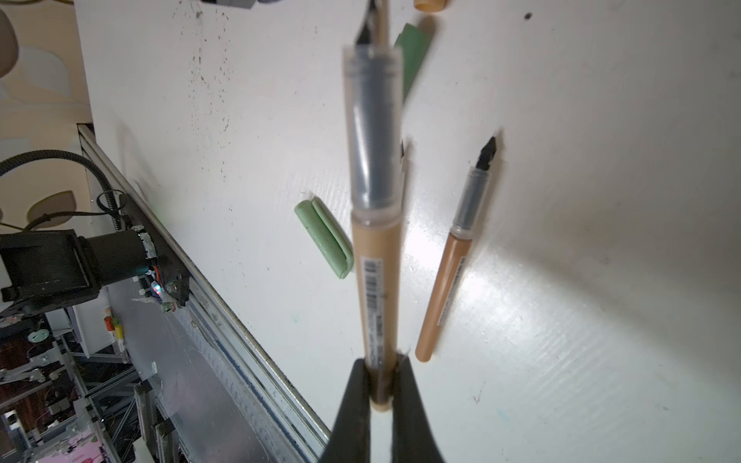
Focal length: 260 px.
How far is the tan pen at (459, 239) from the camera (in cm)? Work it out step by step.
Real span ≈ 11.9 cm
Opposite edges: (425, 361), (487, 142)
Span in pixels = √((487 − 425)² + (361 − 142)²) = 228 px
Depth = focal length × real span ÷ span in pixels = 260 × 11.9 ÷ 228 = 13.6 cm
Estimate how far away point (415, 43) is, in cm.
11.6
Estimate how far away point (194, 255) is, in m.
0.332
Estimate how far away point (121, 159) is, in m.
0.405
